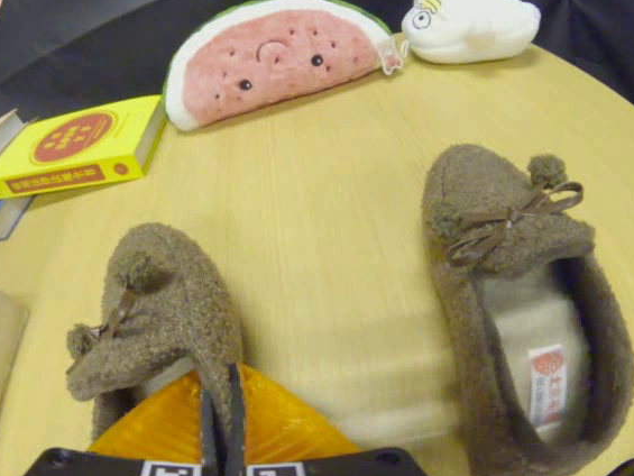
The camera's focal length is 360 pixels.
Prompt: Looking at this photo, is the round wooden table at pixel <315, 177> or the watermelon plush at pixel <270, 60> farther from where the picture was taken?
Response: the watermelon plush

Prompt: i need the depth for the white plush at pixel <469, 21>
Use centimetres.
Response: 32.8 cm

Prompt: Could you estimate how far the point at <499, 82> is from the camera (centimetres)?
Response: 37.8 cm

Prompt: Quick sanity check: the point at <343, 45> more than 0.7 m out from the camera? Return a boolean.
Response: false

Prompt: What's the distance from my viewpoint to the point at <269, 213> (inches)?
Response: 11.3 in

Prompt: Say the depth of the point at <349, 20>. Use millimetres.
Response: 342 mm

